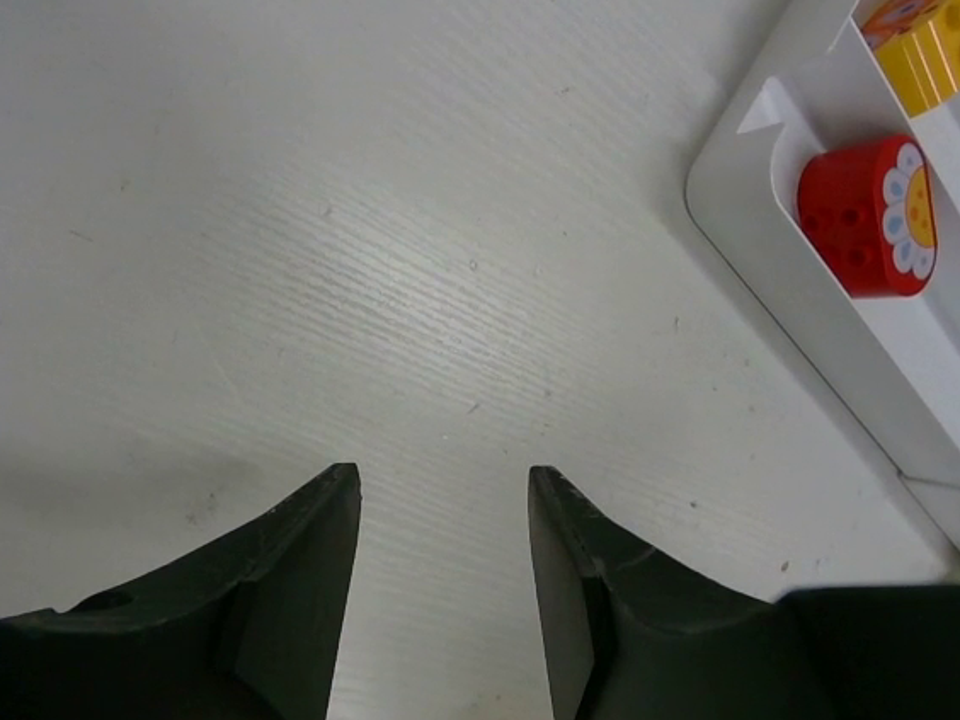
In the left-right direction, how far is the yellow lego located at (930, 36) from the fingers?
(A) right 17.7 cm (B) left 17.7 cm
A
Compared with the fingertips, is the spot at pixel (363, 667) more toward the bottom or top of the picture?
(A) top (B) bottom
B
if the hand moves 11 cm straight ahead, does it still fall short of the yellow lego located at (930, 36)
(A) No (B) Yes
B
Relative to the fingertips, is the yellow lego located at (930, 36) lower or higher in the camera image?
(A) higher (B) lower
A
